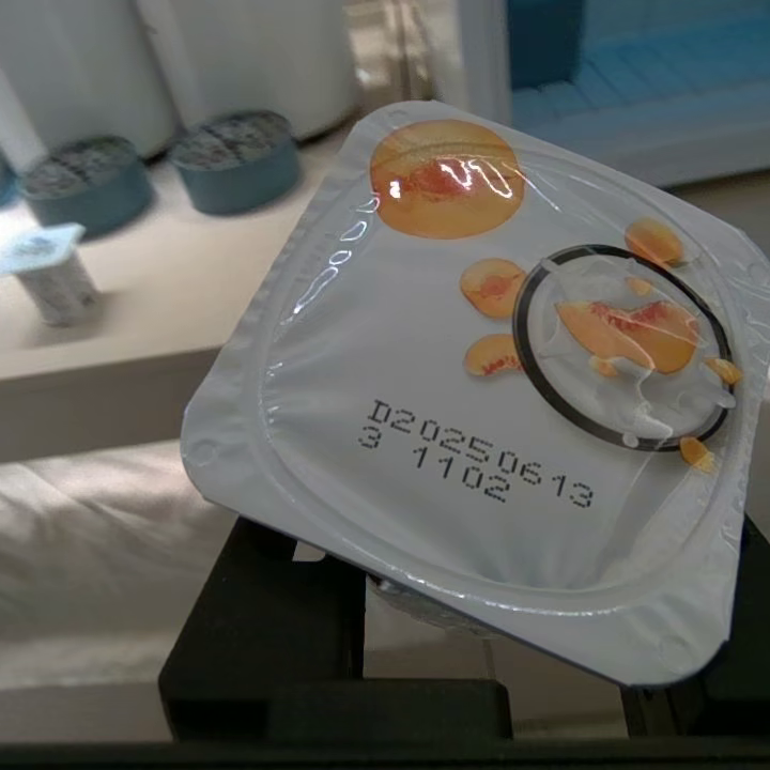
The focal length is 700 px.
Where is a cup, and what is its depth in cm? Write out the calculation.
Location: (48, 279)
Edges: (33, 230), (54, 325)
Apparent size = √((54 - 33)² + (325 - 230)²) = 97 px
Physical size ≈ 7.8 cm
Distance = focal length · physical size / apparent size = 700 · 7.8 / 97 = 56.3 cm
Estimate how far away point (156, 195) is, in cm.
72.3
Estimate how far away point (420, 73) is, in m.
0.80
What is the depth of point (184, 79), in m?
0.70
